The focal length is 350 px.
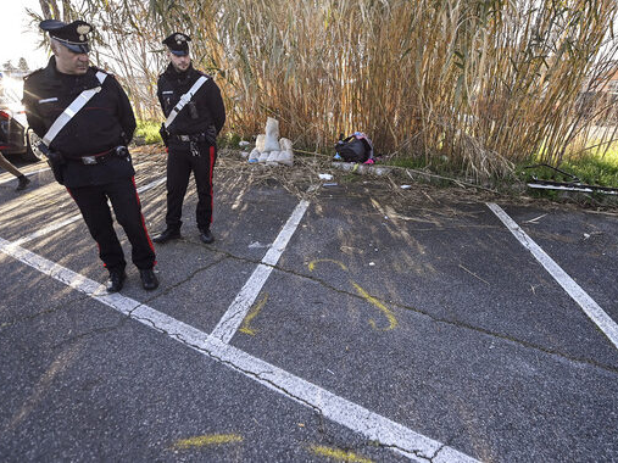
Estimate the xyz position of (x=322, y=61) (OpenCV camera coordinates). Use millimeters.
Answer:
(215, -2413, 5010)

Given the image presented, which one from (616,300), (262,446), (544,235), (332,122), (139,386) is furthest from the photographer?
(332,122)

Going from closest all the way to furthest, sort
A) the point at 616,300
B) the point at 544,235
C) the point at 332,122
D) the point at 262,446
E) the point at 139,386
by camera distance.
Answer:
1. the point at 262,446
2. the point at 139,386
3. the point at 616,300
4. the point at 544,235
5. the point at 332,122

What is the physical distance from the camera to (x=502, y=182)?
4.19m

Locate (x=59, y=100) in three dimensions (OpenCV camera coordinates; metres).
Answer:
(-1.49, -0.79, 2.32)

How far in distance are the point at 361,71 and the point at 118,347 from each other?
4408mm

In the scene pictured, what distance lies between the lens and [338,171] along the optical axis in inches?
208

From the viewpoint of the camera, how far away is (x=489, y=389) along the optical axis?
168 cm

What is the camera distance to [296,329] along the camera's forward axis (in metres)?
2.20

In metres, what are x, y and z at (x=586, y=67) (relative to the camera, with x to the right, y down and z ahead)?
(3.23, -1.91, 3.73)

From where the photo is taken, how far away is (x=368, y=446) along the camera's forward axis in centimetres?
148

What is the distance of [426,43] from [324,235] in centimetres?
276

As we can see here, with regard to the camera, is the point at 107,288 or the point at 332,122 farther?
the point at 332,122

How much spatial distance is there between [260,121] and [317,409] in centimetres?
542

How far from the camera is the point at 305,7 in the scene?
4661mm

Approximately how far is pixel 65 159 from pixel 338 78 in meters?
3.79

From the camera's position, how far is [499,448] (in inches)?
55.7

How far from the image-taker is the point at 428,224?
352cm

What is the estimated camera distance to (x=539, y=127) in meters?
4.23

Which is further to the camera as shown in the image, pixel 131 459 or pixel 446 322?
pixel 446 322

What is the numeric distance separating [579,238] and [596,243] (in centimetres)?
14

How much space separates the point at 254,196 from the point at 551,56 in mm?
3927

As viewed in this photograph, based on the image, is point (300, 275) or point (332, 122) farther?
point (332, 122)
